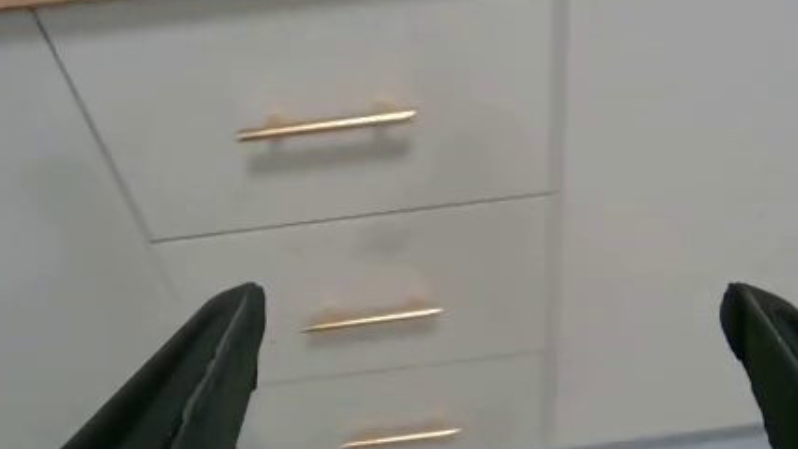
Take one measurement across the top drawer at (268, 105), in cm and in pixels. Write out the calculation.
Real size ~ 40.7 cm
Edge pixels: (96, 124), (550, 76)
Size in the image = sqrt((550 - 96)**2 + (124 - 76)**2) = 457 px
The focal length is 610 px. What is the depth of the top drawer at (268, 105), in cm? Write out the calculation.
Depth = focal length * real size / size in the image = 610 * 40.7 / 457 = 54.3 cm
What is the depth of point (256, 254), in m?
0.64
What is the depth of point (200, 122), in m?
0.54
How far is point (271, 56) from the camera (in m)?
0.51
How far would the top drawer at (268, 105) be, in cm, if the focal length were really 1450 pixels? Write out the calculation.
Depth = focal length * real size / size in the image = 1450 * 40.7 / 457 = 129.1 cm
